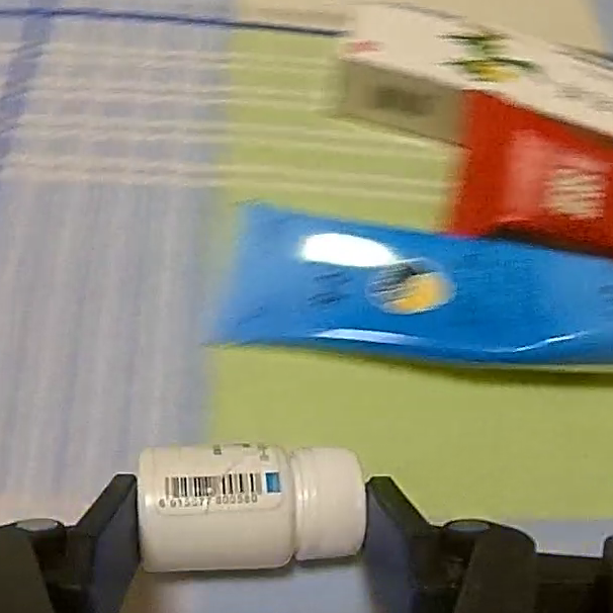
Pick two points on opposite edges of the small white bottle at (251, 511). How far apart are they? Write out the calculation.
Actual size: about 2.5 cm
Edges: (250, 444), (253, 569)
Size in the image = sqrt((253 - 250)^2 + (569 - 444)^2) = 125 px
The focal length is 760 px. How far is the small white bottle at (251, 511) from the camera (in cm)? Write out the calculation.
Distance from the camera = focal length * actual size / size in the image = 760 * 2.5 / 125 = 15.2 cm
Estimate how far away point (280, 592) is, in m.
0.17
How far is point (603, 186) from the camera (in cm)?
20.2
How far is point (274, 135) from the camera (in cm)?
23.3
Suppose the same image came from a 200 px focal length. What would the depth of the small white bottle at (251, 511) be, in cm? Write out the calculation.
Distance from the camera = focal length * actual size / size in the image = 200 * 2.5 / 125 = 4.0 cm
